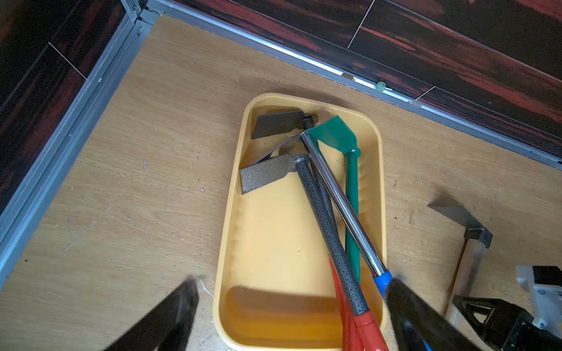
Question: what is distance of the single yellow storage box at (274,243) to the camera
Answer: 0.343 metres

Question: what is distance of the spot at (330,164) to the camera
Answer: 0.404 metres

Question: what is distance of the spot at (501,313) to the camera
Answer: 0.282 metres

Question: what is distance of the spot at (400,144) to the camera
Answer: 0.457 metres

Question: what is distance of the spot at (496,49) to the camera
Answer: 0.351 metres

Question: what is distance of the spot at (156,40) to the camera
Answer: 0.395 metres

